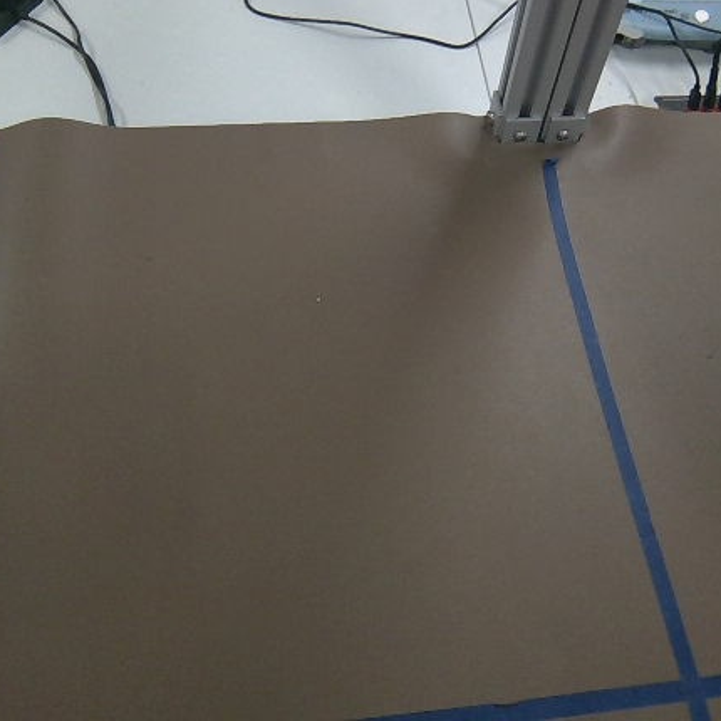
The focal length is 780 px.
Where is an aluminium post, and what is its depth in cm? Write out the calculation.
Location: (554, 34)
Endpoints: (515, 14), (613, 37)
Size in the image = √((613 − 515)² + (37 − 14)²) = 101 px
Actual size ≈ 6.6 cm
Distance = focal length × actual size / size in the image = 780 × 6.6 / 101 = 51.0 cm
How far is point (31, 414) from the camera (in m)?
0.443
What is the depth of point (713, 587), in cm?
42.2
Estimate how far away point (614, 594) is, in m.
0.416
